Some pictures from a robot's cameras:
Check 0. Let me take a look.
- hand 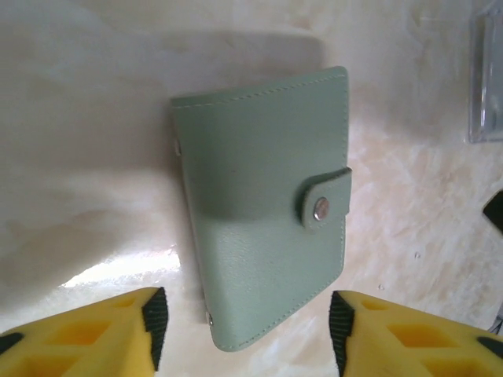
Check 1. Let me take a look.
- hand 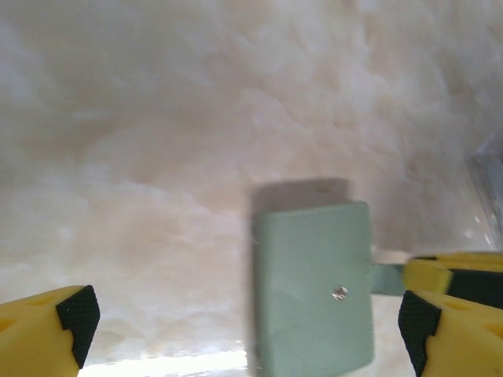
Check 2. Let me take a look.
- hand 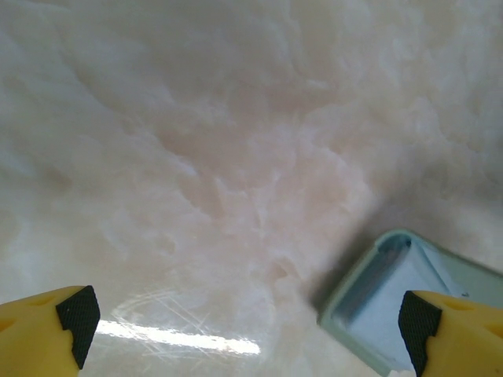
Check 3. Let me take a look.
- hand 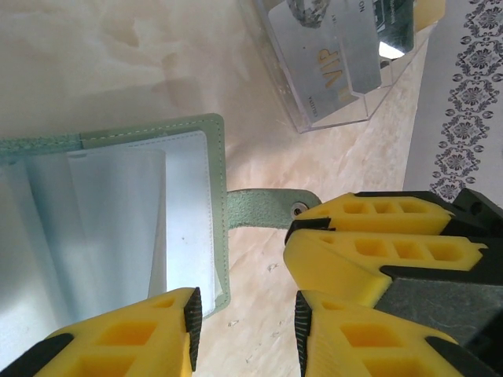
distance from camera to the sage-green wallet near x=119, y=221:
12.0 centimetres
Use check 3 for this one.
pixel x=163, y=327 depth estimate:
6.7 centimetres
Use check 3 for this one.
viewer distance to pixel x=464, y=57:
51.9 centimetres
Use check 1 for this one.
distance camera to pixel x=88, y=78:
14.2 centimetres
